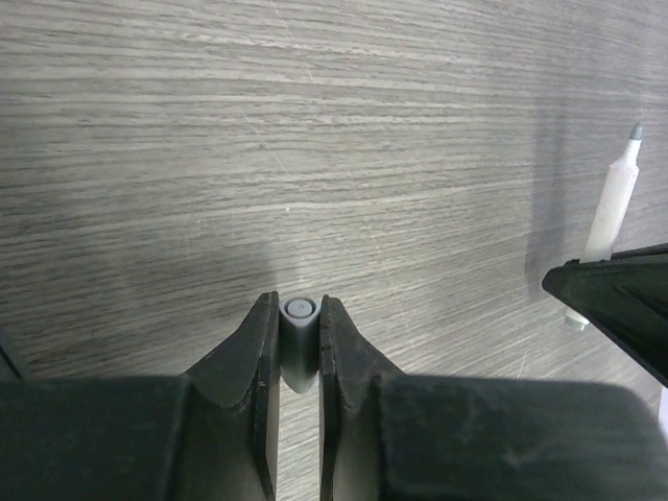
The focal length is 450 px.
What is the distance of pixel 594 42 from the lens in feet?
0.90

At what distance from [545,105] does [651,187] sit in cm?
16.0

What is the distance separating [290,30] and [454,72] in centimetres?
8.6

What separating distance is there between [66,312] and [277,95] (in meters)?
0.10

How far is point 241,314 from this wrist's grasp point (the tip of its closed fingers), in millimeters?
23

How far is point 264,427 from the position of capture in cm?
7.6

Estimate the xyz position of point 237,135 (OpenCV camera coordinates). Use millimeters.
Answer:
(-32, -38, 148)

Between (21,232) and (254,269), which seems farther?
(254,269)

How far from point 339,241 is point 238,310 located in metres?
0.05

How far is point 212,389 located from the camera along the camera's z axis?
2.85 inches

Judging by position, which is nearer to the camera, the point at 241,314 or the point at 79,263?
the point at 79,263

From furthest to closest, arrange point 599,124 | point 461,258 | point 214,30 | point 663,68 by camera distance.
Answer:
point 663,68 → point 599,124 → point 461,258 → point 214,30

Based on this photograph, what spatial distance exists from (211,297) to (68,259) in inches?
1.80

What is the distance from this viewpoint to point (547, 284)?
10.01 inches

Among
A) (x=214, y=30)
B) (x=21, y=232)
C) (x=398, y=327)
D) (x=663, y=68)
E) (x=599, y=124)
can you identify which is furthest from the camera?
(x=663, y=68)

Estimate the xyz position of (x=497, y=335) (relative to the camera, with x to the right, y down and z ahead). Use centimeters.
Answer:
(9.0, 4.7, 25.6)

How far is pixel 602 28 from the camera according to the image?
27.7cm

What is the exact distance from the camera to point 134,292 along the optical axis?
13.5cm

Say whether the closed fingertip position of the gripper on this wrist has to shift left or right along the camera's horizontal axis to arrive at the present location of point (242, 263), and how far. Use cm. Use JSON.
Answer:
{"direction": "left", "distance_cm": 2.0}

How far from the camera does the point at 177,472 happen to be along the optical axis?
0.04 metres

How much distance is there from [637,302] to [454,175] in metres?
0.11

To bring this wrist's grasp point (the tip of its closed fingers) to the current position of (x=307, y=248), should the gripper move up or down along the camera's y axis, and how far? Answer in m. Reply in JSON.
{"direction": "up", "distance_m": 0.019}

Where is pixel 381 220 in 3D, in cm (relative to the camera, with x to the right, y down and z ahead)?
(2.0, -1.3, 19.2)

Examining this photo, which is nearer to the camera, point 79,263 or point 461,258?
point 79,263

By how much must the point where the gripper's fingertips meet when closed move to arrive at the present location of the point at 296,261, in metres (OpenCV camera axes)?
(-0.002, -0.015, 0.020)

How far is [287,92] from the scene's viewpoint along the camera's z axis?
0.515 ft

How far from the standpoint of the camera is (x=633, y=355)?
0.23 metres
